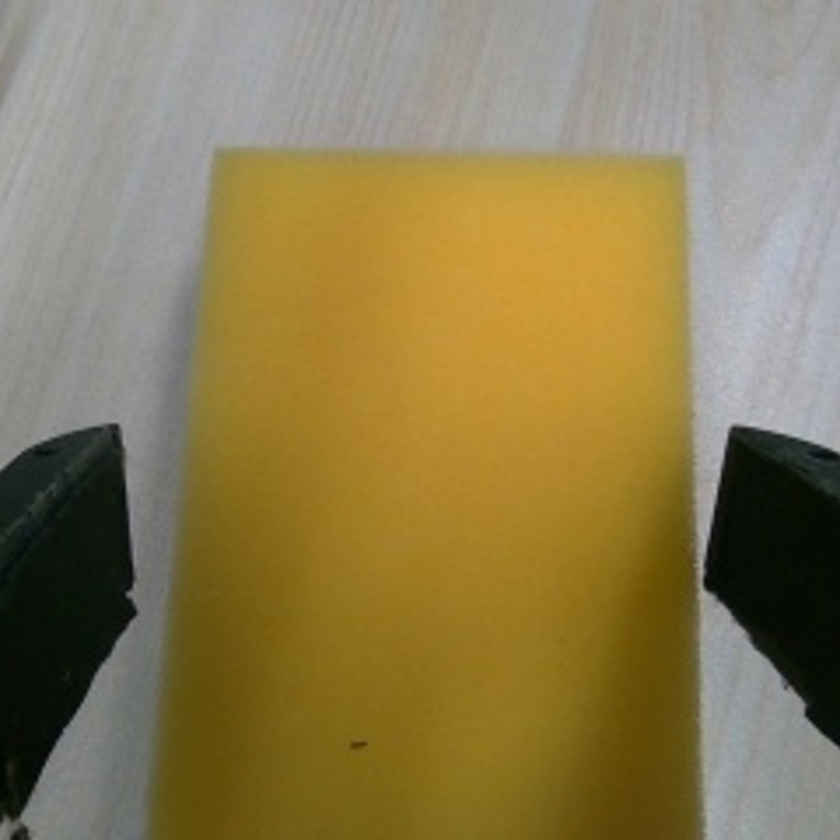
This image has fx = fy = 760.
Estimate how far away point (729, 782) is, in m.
0.124
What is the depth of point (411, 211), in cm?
10.9
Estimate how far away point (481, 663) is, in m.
0.096
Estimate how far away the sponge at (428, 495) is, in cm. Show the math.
Actual size ≈ 6.7 cm
Edge pixels: (183, 495), (687, 495)
Size in the image = 687 − 183 = 504 px
Depth = focal length × actual size ÷ size in the image = 760 × 6.7 ÷ 504 = 10.1 cm
